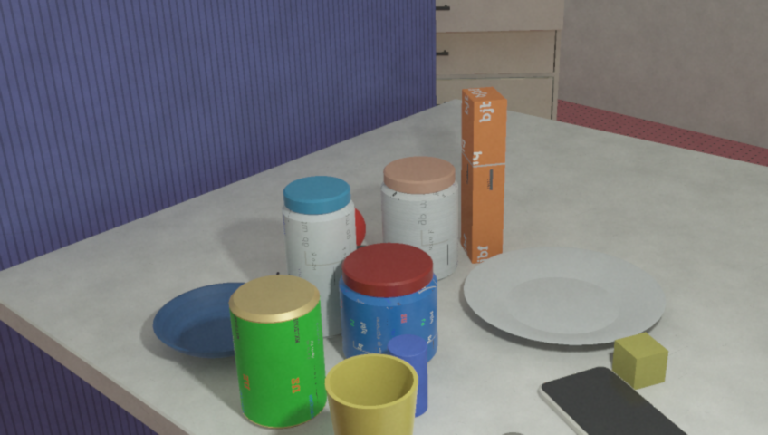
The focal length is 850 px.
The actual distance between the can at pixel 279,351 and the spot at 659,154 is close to 792 millimetres.
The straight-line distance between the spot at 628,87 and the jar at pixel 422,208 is 2950 millimetres.
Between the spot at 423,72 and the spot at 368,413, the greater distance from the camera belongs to the spot at 423,72.
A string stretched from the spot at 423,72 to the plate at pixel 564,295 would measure 757 millimetres.
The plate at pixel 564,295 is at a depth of 889 millimetres.
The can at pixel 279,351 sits 676 millimetres from the camera.
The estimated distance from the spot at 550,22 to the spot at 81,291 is 1693 millimetres.
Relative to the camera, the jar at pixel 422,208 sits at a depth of 887 millimetres.
